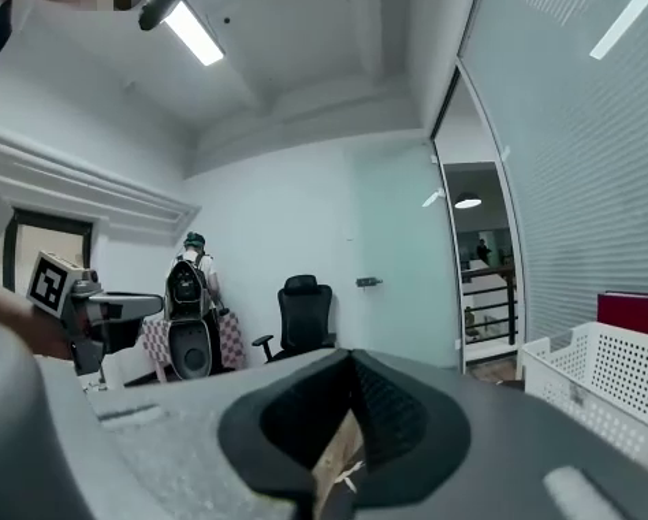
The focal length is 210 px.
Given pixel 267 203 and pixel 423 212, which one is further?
pixel 267 203

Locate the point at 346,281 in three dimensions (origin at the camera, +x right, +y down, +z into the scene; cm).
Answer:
(21.4, 20.5, 196.2)

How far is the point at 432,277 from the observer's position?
173.9 centimetres

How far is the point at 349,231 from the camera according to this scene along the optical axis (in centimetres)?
196.8

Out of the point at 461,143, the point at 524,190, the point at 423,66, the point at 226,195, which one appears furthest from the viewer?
the point at 226,195

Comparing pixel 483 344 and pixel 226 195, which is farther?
pixel 226 195

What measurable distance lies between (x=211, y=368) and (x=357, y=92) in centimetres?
322.1

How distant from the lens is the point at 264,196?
7.356 feet

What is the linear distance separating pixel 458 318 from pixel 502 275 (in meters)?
0.838

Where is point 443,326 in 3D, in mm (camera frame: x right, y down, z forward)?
(1101, 639, 1695)

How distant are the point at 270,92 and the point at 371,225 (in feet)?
7.537

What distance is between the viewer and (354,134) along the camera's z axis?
2006 millimetres

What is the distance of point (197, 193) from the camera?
2.552 m

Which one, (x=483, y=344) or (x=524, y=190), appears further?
(x=483, y=344)

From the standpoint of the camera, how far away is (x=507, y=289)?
1772mm

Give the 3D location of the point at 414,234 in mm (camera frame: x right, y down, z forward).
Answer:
(847, -233, 1795)

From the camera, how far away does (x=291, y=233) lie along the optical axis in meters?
2.132

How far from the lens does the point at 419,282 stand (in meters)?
1.775

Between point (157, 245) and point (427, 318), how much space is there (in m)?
3.281

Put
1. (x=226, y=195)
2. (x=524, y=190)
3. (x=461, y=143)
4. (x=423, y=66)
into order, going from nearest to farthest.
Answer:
(x=524, y=190), (x=423, y=66), (x=461, y=143), (x=226, y=195)

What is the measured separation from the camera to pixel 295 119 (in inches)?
87.27

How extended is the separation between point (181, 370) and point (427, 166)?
284.9 cm

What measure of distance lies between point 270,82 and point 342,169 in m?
1.623
